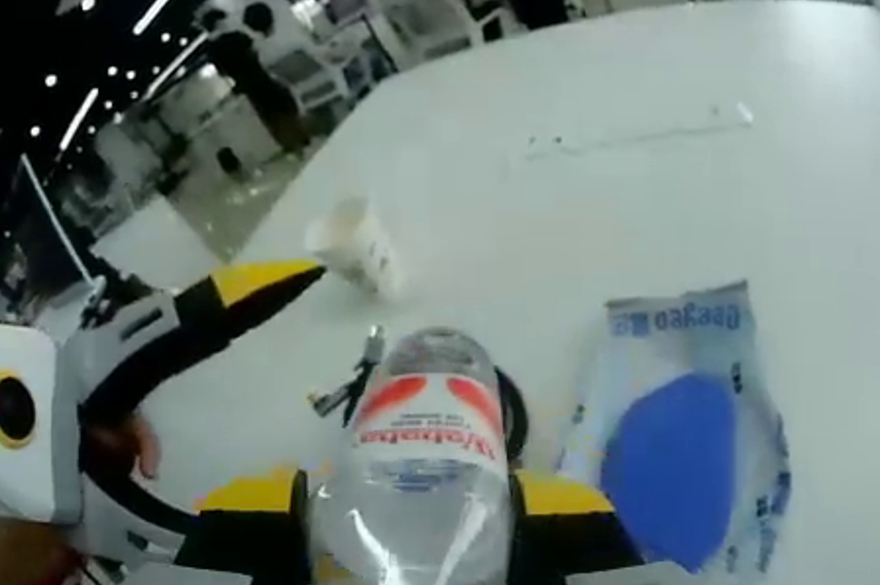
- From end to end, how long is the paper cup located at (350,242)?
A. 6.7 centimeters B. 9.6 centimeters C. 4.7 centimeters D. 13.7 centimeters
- B
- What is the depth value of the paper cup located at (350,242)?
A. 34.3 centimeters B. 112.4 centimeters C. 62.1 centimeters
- A
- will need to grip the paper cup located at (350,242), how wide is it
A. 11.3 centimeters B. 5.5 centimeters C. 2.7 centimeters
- B
